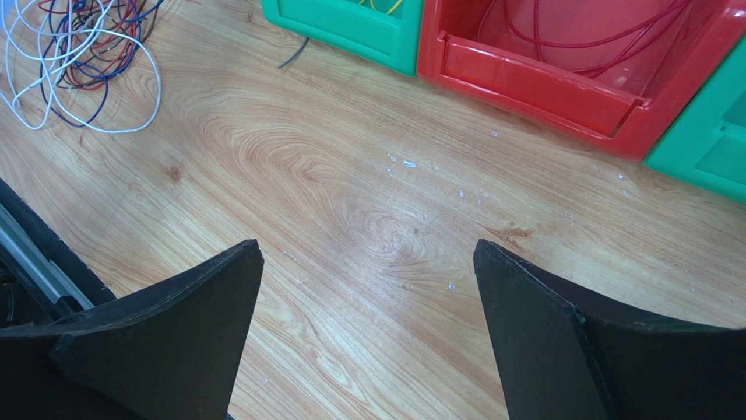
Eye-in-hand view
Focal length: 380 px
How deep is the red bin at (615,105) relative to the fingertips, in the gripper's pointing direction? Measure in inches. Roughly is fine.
2 in more.
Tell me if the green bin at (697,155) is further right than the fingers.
Yes
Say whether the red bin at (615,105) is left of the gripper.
No
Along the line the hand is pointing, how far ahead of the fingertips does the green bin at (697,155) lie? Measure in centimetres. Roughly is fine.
Close to 3 cm.
